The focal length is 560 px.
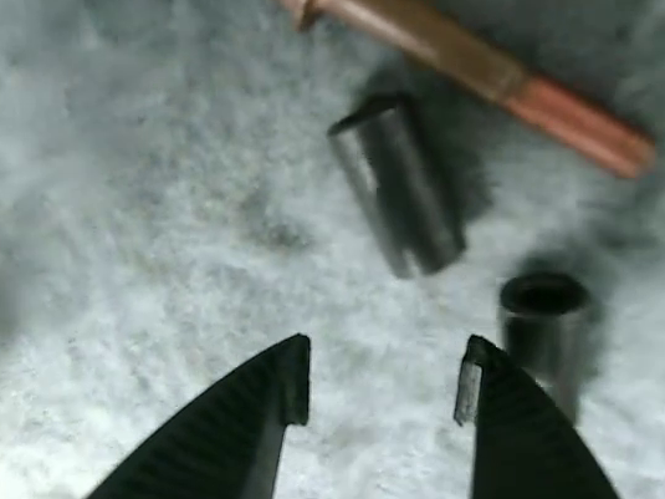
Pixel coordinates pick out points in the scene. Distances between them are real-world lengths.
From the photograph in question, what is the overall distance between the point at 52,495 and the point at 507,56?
23.9 centimetres

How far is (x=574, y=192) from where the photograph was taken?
11.1cm

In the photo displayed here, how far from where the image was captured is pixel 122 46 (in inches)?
4.91

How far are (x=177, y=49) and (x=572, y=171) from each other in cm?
8.6

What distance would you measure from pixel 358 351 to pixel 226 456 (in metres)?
0.062

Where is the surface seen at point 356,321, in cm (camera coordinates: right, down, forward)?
(0.6, 1.9, 14.3)

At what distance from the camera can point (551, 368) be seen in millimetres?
115

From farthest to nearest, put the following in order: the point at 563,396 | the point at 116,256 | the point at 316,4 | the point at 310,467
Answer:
the point at 310,467
the point at 116,256
the point at 563,396
the point at 316,4

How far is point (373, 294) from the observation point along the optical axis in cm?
13.8

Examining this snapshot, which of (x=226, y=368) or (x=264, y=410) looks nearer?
(x=264, y=410)

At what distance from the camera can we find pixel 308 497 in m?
0.183

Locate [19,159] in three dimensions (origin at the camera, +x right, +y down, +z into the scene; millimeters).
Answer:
(-82, -23, 150)

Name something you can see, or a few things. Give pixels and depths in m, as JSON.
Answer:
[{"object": "black sleeve", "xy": [400, 186], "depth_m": 0.108}, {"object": "copper bolt", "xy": [456, 61], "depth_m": 0.098}]

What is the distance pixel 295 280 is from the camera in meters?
0.142

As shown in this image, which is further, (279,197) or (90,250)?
(90,250)

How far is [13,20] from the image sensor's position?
131mm

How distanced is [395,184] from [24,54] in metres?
0.094

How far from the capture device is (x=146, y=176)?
0.139m
